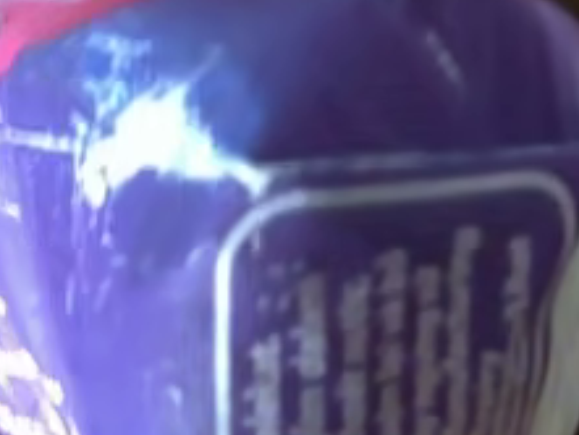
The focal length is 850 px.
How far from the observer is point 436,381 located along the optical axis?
0.06 meters

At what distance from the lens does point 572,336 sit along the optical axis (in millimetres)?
64

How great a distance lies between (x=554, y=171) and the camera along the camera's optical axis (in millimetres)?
58

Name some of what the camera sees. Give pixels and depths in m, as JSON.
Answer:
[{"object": "packet", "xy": [205, 355], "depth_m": 0.057}]

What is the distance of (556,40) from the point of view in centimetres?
6.2

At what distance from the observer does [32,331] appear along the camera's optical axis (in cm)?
7.2

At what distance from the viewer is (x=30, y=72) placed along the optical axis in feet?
0.23

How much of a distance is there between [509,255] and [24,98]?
40 mm

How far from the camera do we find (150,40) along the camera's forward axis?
64 millimetres

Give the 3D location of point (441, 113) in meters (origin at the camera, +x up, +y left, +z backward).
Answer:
(0.007, -0.010, -0.057)

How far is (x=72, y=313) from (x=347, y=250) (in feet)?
0.08

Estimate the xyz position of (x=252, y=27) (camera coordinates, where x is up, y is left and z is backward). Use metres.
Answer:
(0.013, 0.003, -0.060)

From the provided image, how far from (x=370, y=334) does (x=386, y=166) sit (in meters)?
0.01

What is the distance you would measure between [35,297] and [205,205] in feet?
0.07

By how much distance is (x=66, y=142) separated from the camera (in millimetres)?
65
